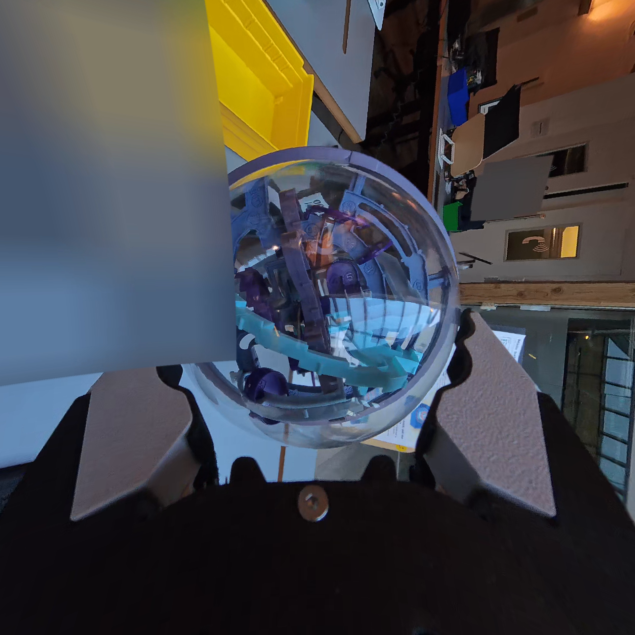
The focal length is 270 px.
Comparing how far the table seen at column 340, row 62 and the yellow bin seen at column 261, row 75 are from the camera, the nearer is the yellow bin.
Comparing how far the spot at pixel column 281, row 169 and the spot at pixel column 230, row 43 are from the camera, the nearer is the spot at pixel column 281, row 169.
Comparing how far the maze ball seen at column 343, row 302 and the spot at pixel column 523, row 284 are from the camera, the nearer is the maze ball seen at column 343, row 302.
Comparing how far the spot at pixel column 347, row 193 and the spot at pixel column 402, row 13 are from the camera, the nearer is the spot at pixel column 347, row 193.
Comparing how far the spot at pixel column 365, row 278 and the spot at pixel column 494, row 275 are from the camera, the nearer is the spot at pixel column 365, row 278.
